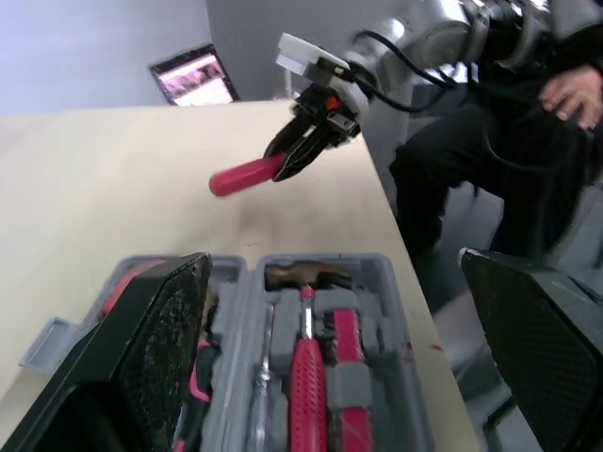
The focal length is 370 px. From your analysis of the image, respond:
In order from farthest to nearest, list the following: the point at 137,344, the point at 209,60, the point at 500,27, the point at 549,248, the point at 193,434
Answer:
the point at 209,60, the point at 549,248, the point at 500,27, the point at 193,434, the point at 137,344

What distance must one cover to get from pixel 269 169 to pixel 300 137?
4.2 cm

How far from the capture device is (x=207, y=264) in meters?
0.103

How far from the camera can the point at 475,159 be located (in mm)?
924

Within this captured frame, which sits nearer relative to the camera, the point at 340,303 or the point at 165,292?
the point at 165,292

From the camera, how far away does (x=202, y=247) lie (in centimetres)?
36.6

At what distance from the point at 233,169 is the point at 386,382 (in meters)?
0.228

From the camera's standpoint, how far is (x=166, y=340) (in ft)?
0.231

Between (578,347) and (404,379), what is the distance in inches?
7.58

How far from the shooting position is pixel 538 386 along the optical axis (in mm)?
71

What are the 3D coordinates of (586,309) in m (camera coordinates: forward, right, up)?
(0.064, 0.049, -0.014)

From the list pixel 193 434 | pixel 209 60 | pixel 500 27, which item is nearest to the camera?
pixel 193 434

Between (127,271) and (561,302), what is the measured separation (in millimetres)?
322

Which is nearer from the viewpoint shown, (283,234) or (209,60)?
(283,234)

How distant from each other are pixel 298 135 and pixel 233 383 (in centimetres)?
22.6

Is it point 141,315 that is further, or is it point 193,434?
point 193,434

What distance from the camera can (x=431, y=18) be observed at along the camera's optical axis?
12.87 inches

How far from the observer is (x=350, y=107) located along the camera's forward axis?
32.9 centimetres

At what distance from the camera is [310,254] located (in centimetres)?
32.6

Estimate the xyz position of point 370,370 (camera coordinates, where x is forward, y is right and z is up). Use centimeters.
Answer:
(24.2, 4.4, -9.3)

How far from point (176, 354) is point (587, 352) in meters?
0.073

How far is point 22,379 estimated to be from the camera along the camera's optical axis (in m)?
0.252

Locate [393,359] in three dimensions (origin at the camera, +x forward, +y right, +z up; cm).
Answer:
(24.8, 6.1, -8.8)
